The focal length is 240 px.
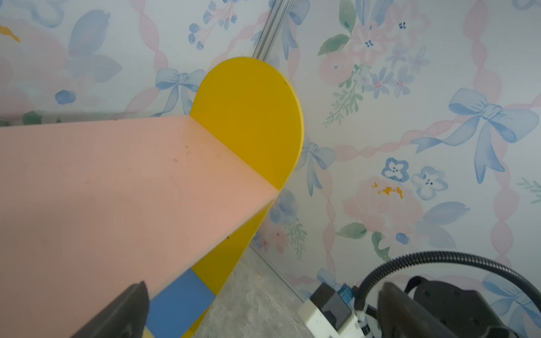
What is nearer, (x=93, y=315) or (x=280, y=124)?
(x=93, y=315)

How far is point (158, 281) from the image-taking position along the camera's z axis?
0.179 meters

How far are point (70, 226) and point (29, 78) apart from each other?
13.43 inches

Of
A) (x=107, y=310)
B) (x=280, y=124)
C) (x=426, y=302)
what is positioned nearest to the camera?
(x=107, y=310)

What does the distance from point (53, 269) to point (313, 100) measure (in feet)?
2.152

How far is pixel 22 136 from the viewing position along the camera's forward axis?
0.210 m

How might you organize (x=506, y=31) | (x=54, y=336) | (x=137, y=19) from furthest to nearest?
1. (x=506, y=31)
2. (x=137, y=19)
3. (x=54, y=336)

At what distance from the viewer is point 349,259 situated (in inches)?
28.89

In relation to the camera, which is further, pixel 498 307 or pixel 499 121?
pixel 498 307

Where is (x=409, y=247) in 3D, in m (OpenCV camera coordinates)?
(0.357, 0.188, 0.641)

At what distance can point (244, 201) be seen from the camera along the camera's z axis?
0.300 metres

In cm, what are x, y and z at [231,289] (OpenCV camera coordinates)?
(-10.9, 30.7, 67.2)

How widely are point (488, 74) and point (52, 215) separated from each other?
2.358ft

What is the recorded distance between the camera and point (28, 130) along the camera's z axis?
218 millimetres

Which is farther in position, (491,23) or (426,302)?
(491,23)

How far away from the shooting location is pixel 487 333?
0.730ft

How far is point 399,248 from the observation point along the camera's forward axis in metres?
0.654

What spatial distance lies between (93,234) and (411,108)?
64.1cm

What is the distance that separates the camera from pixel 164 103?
0.587m

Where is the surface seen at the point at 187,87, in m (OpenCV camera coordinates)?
(-0.220, -0.202, 0.616)

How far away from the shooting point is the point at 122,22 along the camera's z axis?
1.354ft

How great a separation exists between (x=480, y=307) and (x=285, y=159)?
24.7 centimetres

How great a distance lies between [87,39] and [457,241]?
2.806ft
